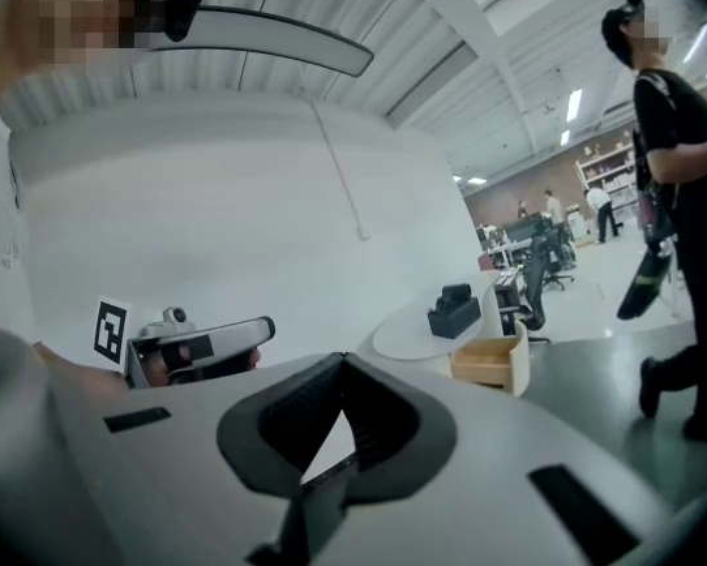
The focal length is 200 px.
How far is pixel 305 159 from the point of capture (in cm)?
107.3

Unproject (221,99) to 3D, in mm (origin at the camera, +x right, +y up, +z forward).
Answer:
(-840, 1147, 773)

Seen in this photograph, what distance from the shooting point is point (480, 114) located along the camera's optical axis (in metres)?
1.94

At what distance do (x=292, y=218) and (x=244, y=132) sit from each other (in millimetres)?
633

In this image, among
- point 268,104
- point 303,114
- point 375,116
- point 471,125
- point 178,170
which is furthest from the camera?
point 471,125

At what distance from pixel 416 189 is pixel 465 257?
0.94 metres

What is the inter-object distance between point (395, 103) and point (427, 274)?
1755 millimetres

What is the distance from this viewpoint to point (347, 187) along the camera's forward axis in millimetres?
1226

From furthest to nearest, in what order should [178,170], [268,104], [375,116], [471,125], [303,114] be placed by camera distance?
[471,125]
[375,116]
[303,114]
[268,104]
[178,170]

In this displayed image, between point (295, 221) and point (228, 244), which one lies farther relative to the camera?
point (295, 221)

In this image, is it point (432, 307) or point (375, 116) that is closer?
point (432, 307)

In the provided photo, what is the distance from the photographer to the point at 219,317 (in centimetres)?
72.8

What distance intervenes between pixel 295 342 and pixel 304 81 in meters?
1.78

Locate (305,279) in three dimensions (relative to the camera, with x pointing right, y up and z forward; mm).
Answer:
(-242, 15, 984)

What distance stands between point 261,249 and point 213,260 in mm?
227

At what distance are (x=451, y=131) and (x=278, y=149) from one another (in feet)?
9.25

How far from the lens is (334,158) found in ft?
3.94

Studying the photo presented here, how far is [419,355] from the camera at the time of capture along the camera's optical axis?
700 millimetres

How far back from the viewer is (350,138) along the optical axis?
132.3 cm

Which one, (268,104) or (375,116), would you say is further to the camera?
(375,116)

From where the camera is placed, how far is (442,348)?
0.68m

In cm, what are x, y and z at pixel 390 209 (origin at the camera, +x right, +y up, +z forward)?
(29.2, 56.5, 143.8)

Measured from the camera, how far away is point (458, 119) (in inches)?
79.37
